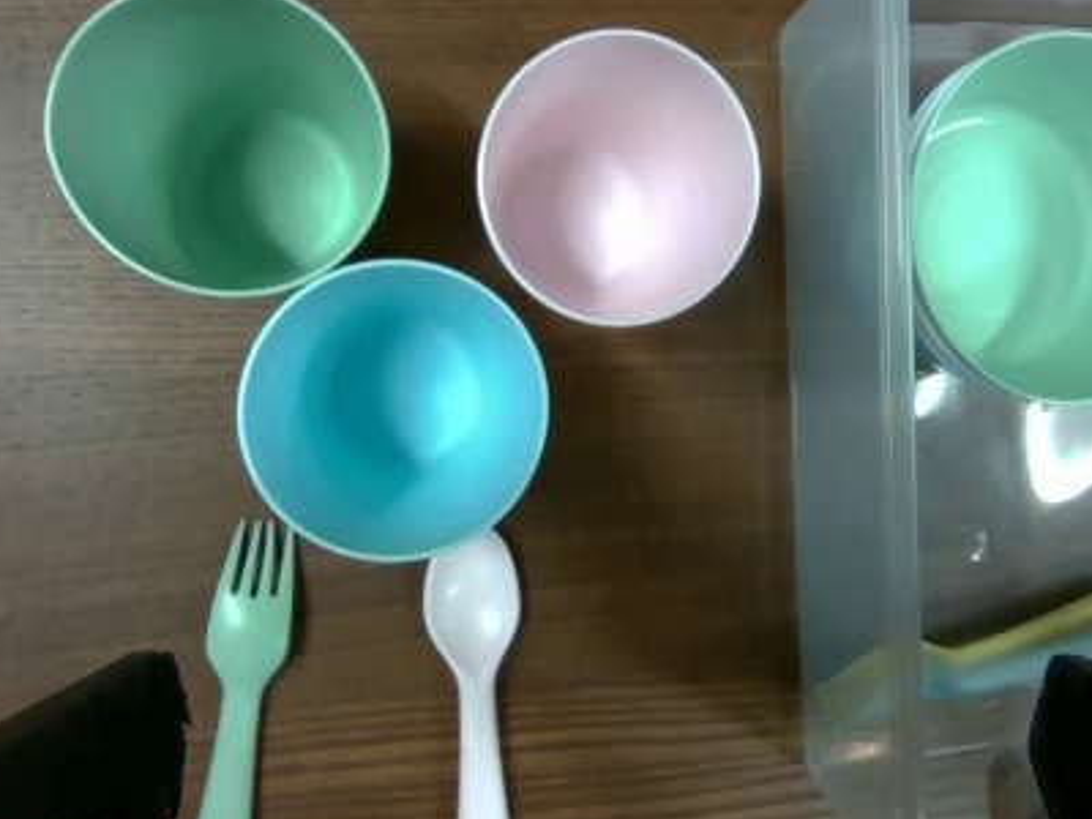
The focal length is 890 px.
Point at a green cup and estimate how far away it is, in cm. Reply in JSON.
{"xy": [1068, 181], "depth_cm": 32.9}
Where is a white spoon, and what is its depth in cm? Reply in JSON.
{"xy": [468, 585], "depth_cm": 30.6}
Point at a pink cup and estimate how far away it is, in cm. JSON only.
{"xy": [621, 176], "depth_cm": 31.1}
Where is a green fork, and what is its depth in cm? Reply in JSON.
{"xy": [257, 585], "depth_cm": 29.3}
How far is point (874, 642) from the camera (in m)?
0.253
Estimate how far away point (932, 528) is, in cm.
35.1
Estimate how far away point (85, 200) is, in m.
0.206
